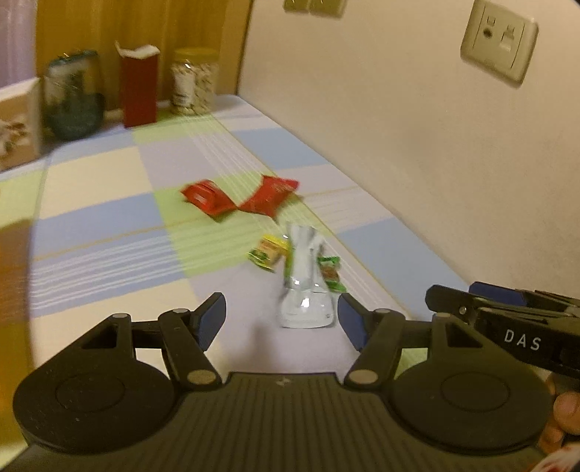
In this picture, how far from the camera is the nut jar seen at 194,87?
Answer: Estimated at 18.3 inches.
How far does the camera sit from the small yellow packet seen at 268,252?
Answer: It's 10.7 inches away.
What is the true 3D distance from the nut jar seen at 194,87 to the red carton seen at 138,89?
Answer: They're about 4.6 inches apart.
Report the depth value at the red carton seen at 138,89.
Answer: Looks like 15.3 inches.
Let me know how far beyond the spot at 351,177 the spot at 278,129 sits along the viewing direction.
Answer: My estimate is 3.4 inches.
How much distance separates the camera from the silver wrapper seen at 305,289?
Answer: Looks like 9.4 inches.
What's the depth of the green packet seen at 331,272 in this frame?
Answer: Around 10.3 inches.
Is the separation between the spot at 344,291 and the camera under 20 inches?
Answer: Yes
